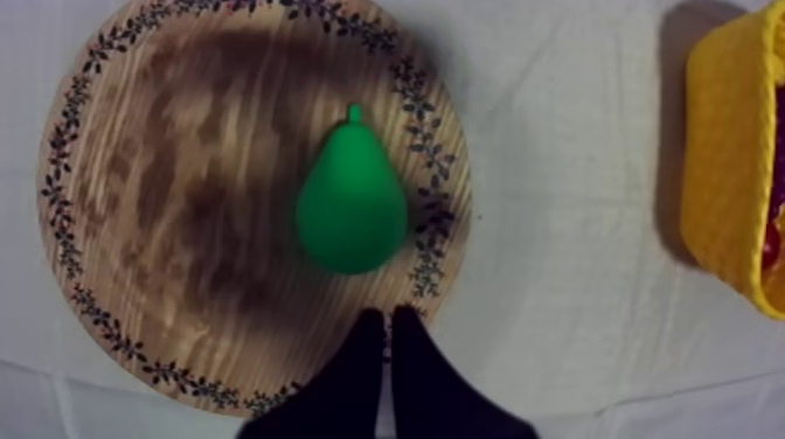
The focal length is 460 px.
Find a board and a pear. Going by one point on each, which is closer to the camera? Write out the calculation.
Board: at (152, 199), depth ≈ 26.4 cm
Pear: at (349, 213), depth ≈ 22.6 cm
Depths: 22.6 < 26.4
Closer: pear
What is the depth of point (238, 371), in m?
0.284
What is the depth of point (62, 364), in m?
0.274
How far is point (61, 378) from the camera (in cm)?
27.6
